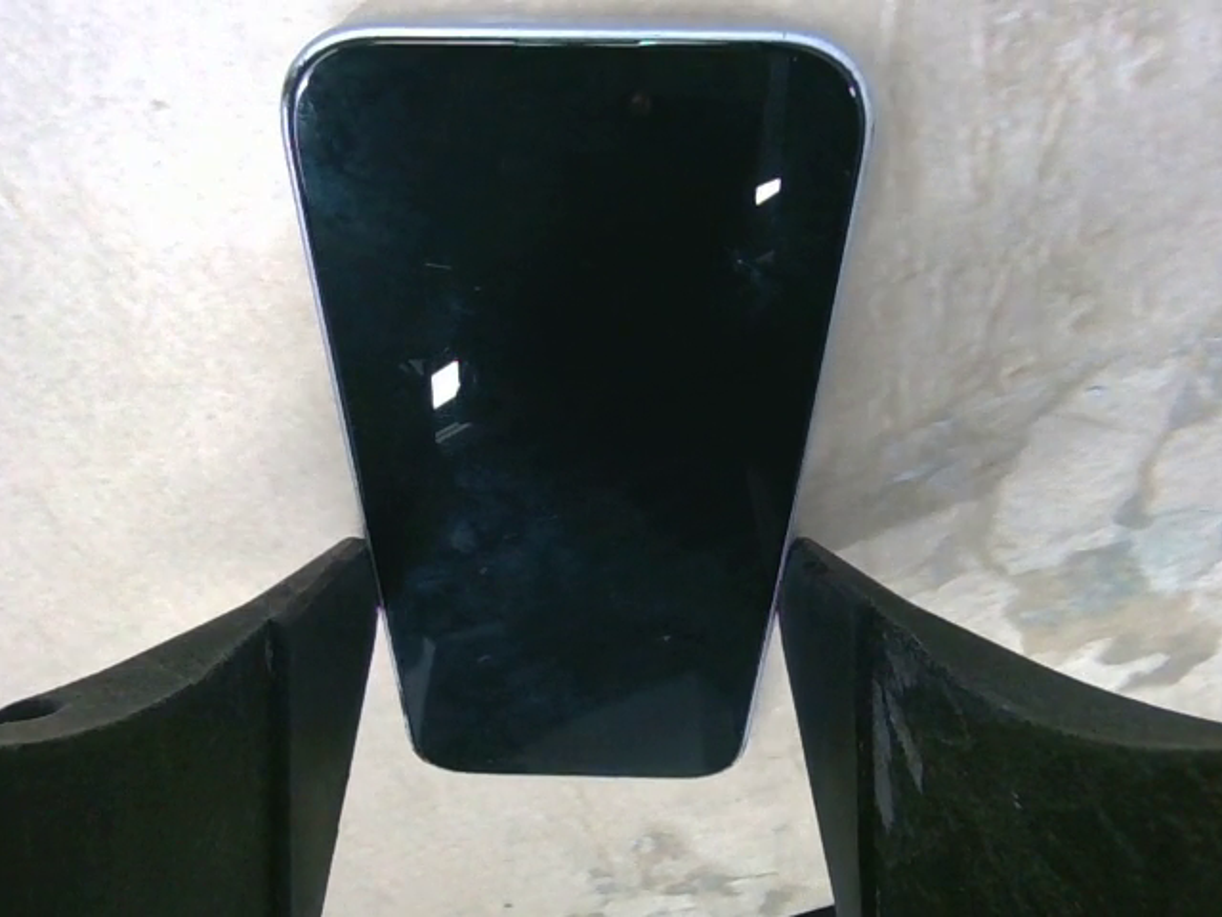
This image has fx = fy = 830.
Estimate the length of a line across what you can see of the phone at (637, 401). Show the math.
Actual span ~ 7.1 cm
Opposite edges: (339, 398), (812, 403)
Apparent span = sqrt((812 - 339)**2 + (403 - 398)**2) = 473 px
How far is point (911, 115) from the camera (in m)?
0.107
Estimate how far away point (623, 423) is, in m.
0.126
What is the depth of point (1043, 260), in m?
0.118
